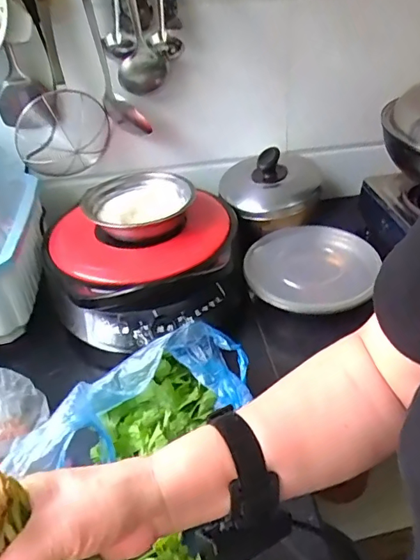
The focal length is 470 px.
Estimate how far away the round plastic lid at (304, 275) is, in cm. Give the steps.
Edges: (243, 267), (381, 267)
Physical span ≈ 24.3 cm
Span in pixels = 381 - 243 = 138 px
Distance = focal length · physical span / span in pixels = 470 · 24.3 / 138 = 82.8 cm
